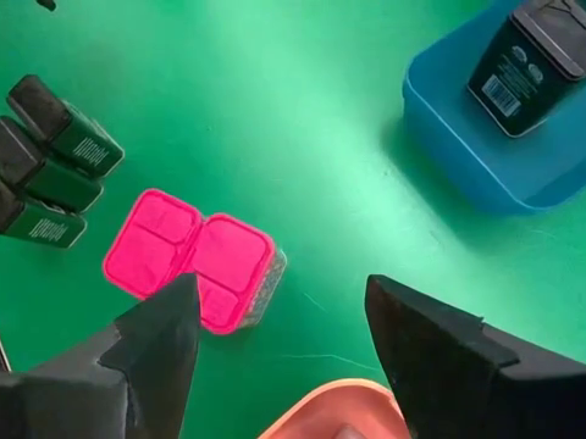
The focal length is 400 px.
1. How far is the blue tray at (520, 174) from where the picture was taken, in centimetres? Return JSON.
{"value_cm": 28.9}
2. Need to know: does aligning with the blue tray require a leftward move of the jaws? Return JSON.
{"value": false}
